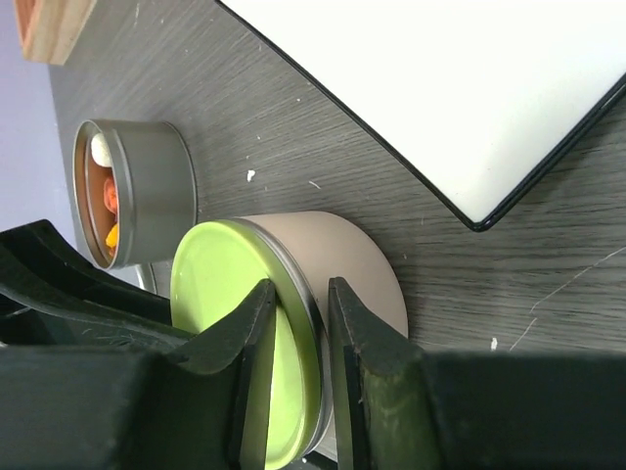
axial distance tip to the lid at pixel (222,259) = 2.2 cm
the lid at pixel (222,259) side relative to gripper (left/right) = left
